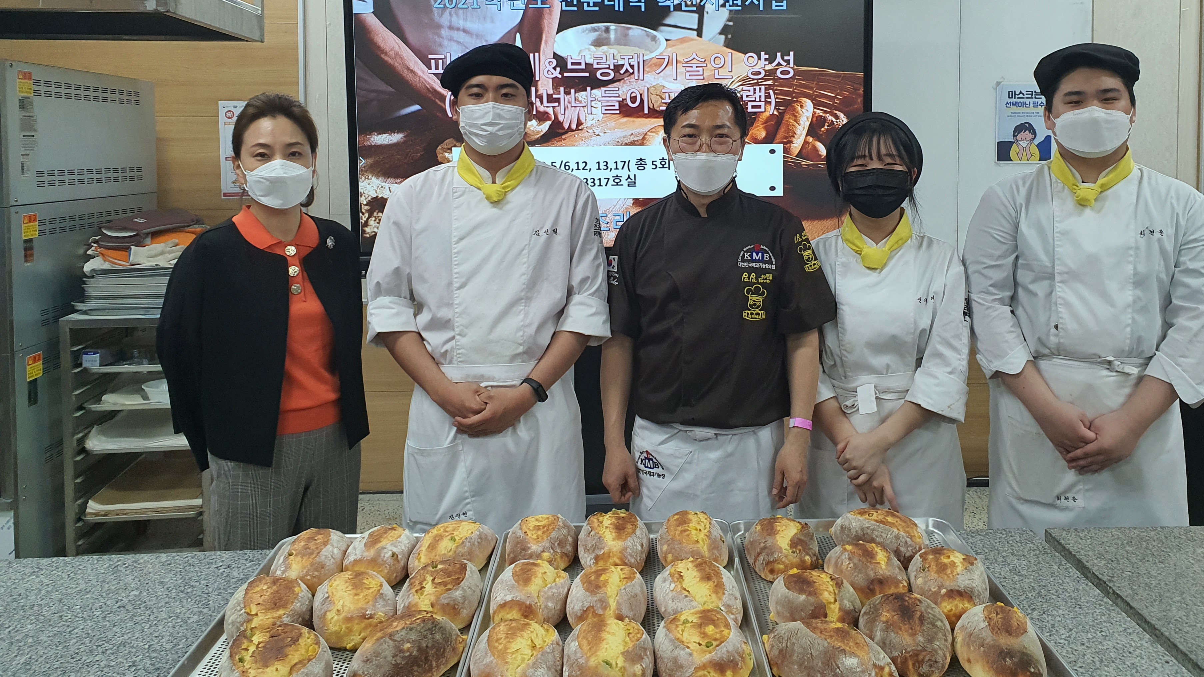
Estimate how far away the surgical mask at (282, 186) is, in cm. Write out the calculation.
Edges: (245, 183), (312, 183)
Real size ≈ 13.0 cm
Size in pixels = 312 − 245 = 67 px
Focal length ≈ 1010 px
Depth = focal length × real size / size in pixels = 1010 × 13.0 / 67 = 196.0 cm
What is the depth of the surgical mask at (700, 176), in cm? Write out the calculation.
Edges: (670, 157), (738, 160)
Real size ≈ 13.8 cm
Size in pixels = √((738 − 670)² + (160 − 157)²) = 68 px
Depth = focal length × real size / size in pixels = 1010 × 13.8 / 68 = 205.0 cm
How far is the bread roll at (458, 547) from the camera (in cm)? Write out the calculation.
Edges: (413, 549), (496, 543)
Real size ≈ 14.1 cm
Size in pixels = √((496 − 413)² + (549 − 543)²) = 83 px
Depth = focal length × real size / size in pixels = 1010 × 14.1 / 83 = 171.6 cm
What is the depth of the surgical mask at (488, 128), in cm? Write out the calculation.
Edges: (459, 128), (525, 128)
Real size ≈ 13.3 cm
Size in pixels = 525 − 459 = 66 px
Depth = focal length × real size / size in pixels = 1010 × 13.3 / 66 = 203.5 cm
